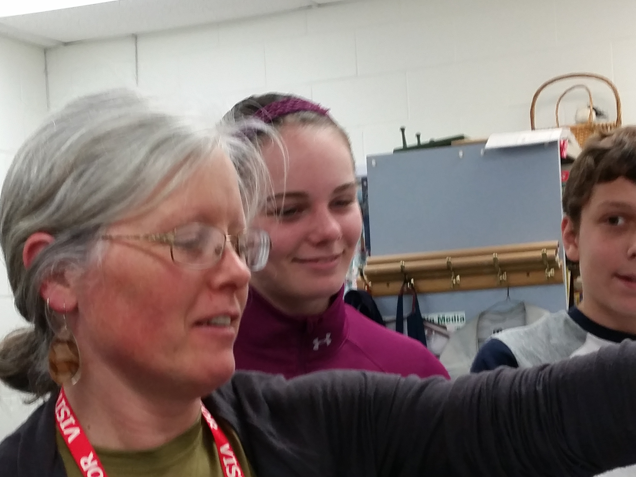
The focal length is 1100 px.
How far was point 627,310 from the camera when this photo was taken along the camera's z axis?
1.85m

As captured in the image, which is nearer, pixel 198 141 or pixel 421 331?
pixel 198 141

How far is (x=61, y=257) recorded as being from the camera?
123cm

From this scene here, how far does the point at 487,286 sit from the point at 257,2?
2068 millimetres

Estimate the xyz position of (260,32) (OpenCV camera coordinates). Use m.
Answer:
(-0.29, -1.00, 5.45)

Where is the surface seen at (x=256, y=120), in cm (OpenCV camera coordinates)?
(-9, -17, 162)

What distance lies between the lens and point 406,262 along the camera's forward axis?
3884mm

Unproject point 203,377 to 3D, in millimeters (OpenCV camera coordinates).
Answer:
(-121, 147, 1156)

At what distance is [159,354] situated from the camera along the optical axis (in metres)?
1.16

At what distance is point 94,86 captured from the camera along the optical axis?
553 cm

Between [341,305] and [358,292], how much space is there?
0.69 metres

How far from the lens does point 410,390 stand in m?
1.26

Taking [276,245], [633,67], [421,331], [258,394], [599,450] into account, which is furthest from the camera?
[633,67]

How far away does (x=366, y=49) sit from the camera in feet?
17.2

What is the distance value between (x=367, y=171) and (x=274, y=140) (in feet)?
8.96

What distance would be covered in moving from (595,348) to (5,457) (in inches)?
43.0

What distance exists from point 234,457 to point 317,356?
489 mm

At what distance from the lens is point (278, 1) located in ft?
17.1

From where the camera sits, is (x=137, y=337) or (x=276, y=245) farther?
(x=276, y=245)

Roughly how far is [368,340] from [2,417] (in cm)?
392

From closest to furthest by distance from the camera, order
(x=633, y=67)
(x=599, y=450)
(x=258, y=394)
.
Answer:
(x=599, y=450), (x=258, y=394), (x=633, y=67)

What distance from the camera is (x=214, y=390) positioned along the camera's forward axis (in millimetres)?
1262

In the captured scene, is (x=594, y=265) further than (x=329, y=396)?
Yes
